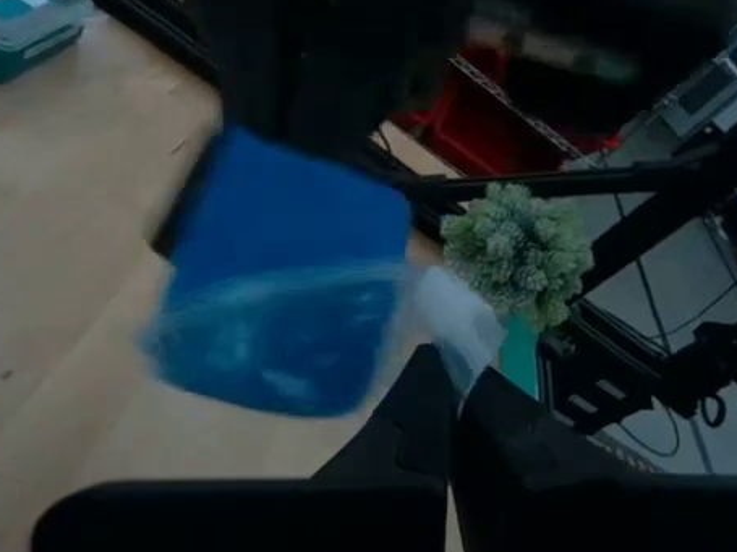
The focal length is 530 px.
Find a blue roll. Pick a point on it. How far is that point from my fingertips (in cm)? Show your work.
Where the fingertips would meet: pixel (443, 368), depth ≈ 11.0 cm
Blue roll: pixel (282, 272), depth ≈ 11.4 cm
Ahead = object depth - fingertip depth = 11.4 - 11.0 = 0.4 cm
Right of the fingertips ≈ -3.5 cm
Down from the fingertips ≈ -2.0 cm
Straight-line distance = √(ahead² + right² + down²) = √(0.4² + (-3.5)² + (-2.0)²) = 4.1 cm
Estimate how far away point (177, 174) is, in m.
0.430
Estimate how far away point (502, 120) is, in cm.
201.2
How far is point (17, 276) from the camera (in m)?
0.307
